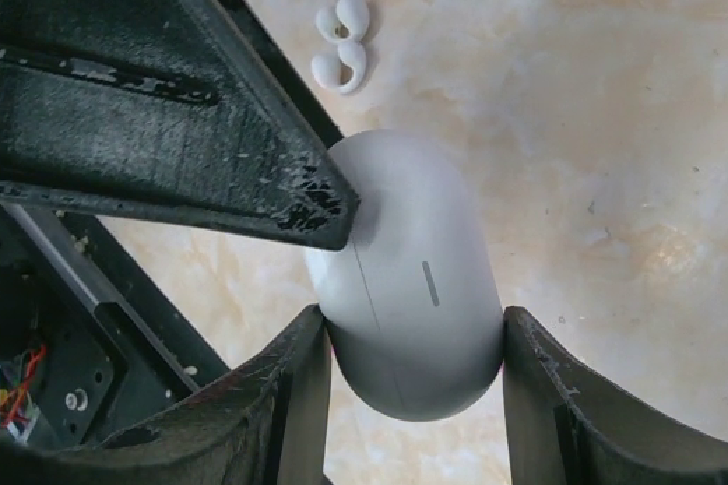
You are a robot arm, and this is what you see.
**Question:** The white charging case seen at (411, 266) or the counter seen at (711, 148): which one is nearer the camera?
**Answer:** the white charging case

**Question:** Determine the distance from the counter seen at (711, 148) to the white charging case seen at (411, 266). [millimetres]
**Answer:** 148 mm

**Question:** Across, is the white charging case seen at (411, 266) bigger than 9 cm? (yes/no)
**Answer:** no

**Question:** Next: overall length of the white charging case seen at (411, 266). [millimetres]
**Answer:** 65 mm

